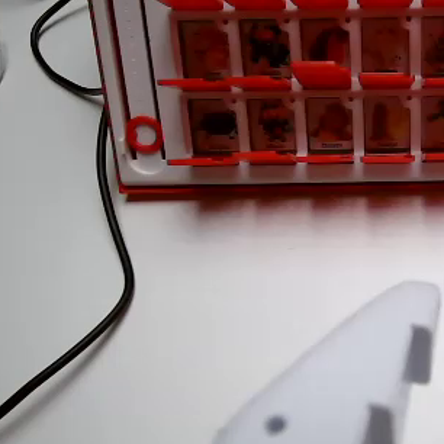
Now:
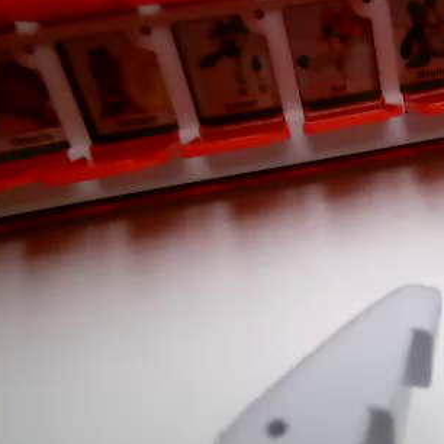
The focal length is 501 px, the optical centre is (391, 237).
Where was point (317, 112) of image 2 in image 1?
out of view
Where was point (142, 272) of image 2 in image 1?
[373, 225]
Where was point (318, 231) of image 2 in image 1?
out of view
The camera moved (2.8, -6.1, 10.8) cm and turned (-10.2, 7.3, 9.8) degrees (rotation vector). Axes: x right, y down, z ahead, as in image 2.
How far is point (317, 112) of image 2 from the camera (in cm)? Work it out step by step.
Same point in image 1: out of view, so can't triangulate
Estimated depth: about 15.7 cm
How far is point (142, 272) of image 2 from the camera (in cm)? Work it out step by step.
Same point in image 1: (373, 225)
Lens distortion: small
Corrected for the turn = (373, 225) rotated by (10.2, -7.3, -9.8) degrees = (298, 143)
Disparity in x = 298 - 142 = 156 px
Pixels from centre = 298 - 391 = -93 px
Depth = (focal length * move right - pixels from centre * move ahead) / disparity = (501 * 2.8 - (-93) * 10.8) / 156 = (1402.8 - (-1004.4)) / 156 = 2407.2 / 156 = 15.4 cm
